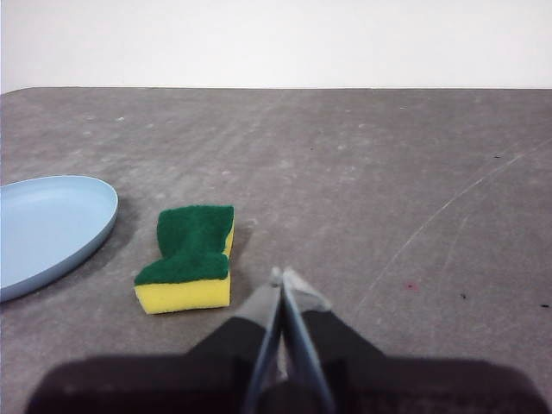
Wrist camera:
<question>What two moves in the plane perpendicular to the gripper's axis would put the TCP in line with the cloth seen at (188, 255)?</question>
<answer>0.072 m left, then 0.071 m down.</answer>
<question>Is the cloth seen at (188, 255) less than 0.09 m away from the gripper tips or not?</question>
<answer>No.</answer>
